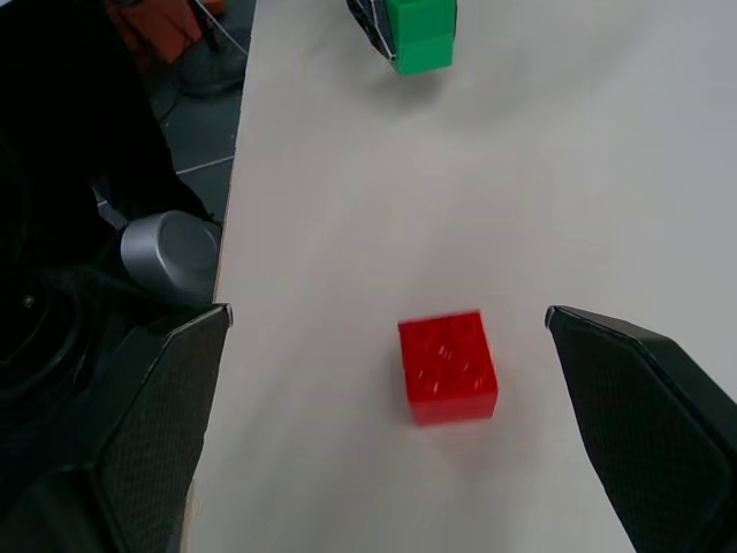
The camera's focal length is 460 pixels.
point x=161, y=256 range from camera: 0.38 m.
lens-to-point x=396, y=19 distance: 0.24 m.
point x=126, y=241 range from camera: 0.39 m.
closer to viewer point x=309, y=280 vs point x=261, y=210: Point x=309, y=280.
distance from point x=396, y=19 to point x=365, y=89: 0.08 m.
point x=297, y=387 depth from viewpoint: 0.20 m.
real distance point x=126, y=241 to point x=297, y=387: 0.26 m.
